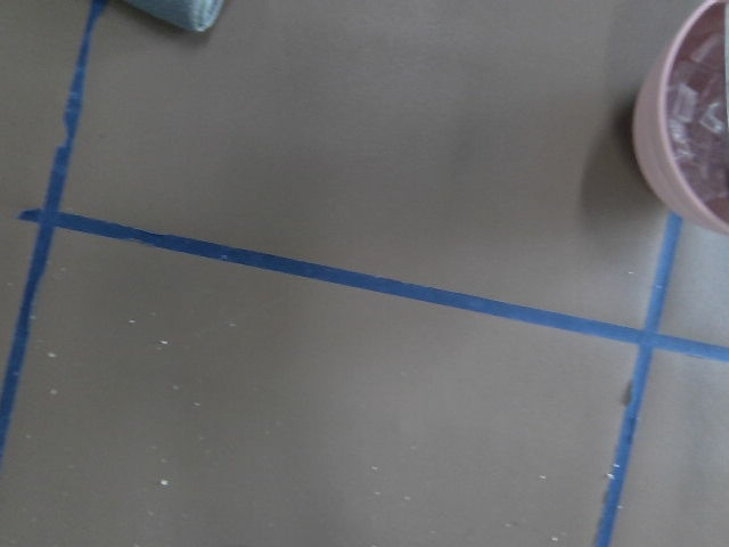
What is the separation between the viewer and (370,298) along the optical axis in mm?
345

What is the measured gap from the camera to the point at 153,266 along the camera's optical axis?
0.338 m

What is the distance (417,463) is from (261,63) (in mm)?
280

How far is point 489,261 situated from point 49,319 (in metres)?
0.286

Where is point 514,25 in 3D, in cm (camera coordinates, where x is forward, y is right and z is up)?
(34.8, 9.8, 16.3)

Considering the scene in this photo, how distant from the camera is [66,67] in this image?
0.334 meters

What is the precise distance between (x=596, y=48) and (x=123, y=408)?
39.0 centimetres

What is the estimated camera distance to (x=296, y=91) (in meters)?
0.341

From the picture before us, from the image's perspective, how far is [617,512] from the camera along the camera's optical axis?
355mm

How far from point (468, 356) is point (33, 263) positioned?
0.286m

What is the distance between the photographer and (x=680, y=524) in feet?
1.171

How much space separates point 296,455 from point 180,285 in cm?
13.3

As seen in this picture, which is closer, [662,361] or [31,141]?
[31,141]

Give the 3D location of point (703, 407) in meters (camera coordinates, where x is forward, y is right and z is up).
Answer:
(0.357, 0.229, -0.092)

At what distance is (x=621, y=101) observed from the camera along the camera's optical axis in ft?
1.154

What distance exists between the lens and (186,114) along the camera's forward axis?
0.338 m

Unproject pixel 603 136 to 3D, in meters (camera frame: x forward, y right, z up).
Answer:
(0.351, 0.158, 0.091)

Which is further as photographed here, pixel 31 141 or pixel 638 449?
pixel 638 449

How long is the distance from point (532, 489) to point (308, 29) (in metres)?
0.337

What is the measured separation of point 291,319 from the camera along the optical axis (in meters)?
0.343
